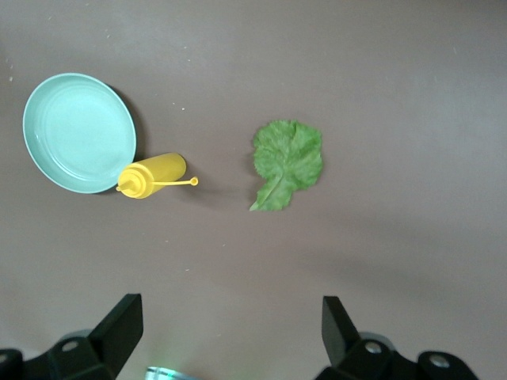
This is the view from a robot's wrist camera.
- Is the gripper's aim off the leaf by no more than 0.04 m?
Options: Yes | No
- No
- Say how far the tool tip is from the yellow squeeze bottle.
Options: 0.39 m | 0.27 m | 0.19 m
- 0.27 m
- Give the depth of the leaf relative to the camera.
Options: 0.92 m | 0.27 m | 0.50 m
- 0.50 m
